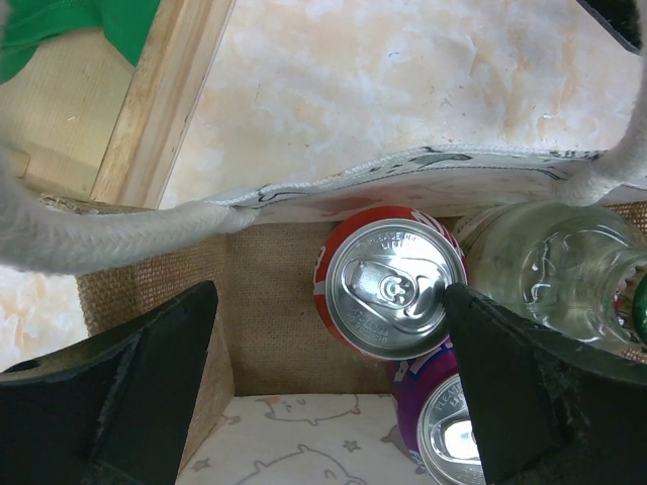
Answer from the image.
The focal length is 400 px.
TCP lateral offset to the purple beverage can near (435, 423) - 4 centimetres to the right
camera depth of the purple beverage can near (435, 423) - 15 centimetres
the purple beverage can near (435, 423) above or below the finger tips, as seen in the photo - below
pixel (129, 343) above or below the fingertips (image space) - below
